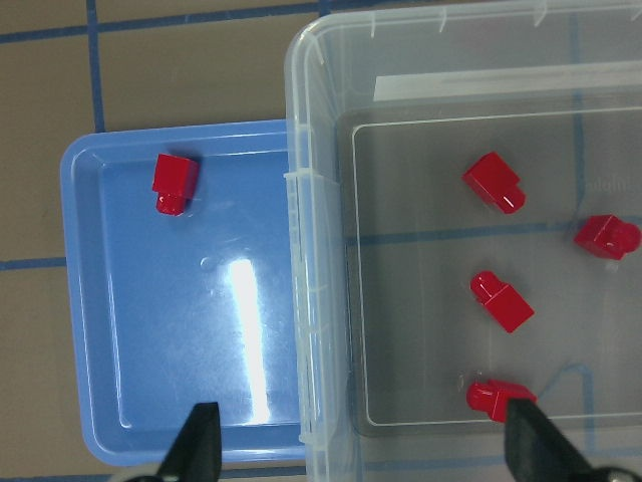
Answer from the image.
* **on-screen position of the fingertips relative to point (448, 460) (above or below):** Above.
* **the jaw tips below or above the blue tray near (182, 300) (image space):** Below.
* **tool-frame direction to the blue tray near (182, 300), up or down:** Down.
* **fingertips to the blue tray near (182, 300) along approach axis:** 32 centimeters.
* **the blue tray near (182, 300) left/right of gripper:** Left.
